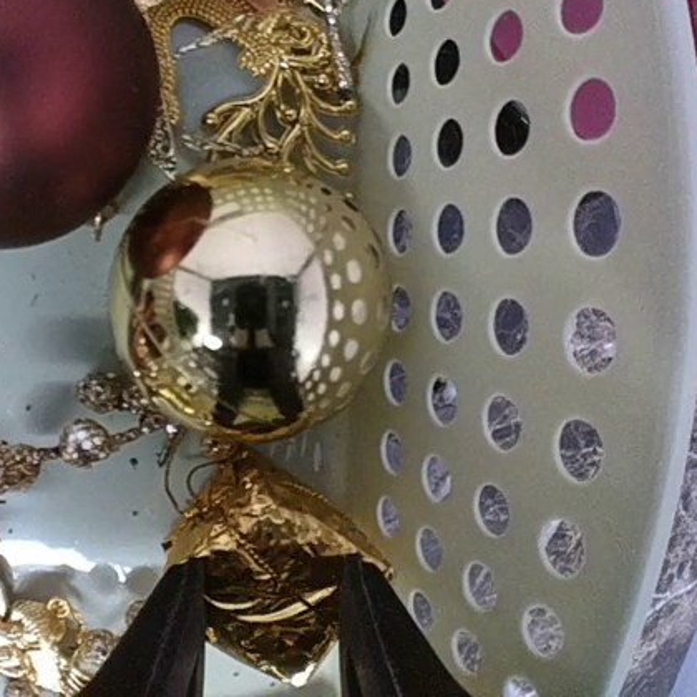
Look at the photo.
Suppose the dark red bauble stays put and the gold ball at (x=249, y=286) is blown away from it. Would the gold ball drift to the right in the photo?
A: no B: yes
B
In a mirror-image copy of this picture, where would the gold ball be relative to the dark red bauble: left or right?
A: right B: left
B
